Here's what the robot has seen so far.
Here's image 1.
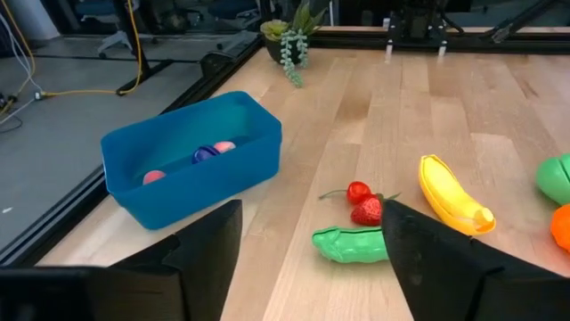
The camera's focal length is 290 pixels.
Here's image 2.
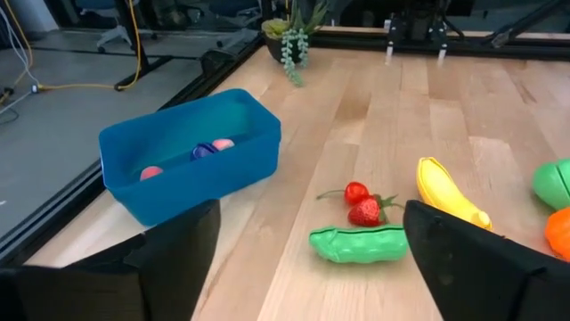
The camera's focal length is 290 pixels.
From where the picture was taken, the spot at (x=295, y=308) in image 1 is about 22.6 cm away.
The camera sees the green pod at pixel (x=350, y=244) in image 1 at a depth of 24.2 cm.
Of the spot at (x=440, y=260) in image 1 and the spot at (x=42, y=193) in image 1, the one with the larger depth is the spot at (x=42, y=193) in image 1.
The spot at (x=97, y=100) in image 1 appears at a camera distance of 250.6 cm.
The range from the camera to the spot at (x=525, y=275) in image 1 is 5.6 cm.
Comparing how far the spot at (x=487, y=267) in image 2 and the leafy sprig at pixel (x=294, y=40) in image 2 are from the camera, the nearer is the spot at (x=487, y=267) in image 2.
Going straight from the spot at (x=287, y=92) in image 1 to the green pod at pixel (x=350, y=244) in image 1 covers 34.7 cm.
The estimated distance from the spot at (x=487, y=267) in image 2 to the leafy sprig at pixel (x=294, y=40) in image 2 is 56.5 cm.
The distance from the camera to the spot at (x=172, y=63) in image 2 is 290.9 cm.
